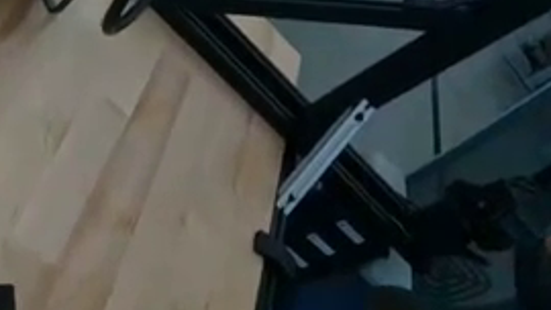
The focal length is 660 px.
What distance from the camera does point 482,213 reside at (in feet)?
2.860

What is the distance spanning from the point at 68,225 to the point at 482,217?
0.558 meters

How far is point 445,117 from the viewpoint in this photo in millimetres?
3823

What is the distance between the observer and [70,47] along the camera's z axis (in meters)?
0.584

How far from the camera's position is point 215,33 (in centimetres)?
76.5

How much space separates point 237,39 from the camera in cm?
78.1

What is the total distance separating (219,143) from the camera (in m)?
0.703

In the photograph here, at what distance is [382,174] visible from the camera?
36.92 inches

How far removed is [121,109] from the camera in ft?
1.973

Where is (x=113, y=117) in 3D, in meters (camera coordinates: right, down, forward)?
(-0.148, -0.035, 0.589)

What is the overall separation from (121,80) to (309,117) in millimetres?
259

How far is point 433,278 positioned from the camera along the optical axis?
93.3 centimetres

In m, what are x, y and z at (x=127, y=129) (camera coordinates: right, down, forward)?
(-0.136, -0.024, 0.597)

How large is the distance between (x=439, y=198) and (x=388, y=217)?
0.069m

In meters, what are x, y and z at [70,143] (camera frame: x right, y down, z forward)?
(-0.170, -0.010, 0.531)

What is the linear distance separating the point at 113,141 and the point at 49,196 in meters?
0.102
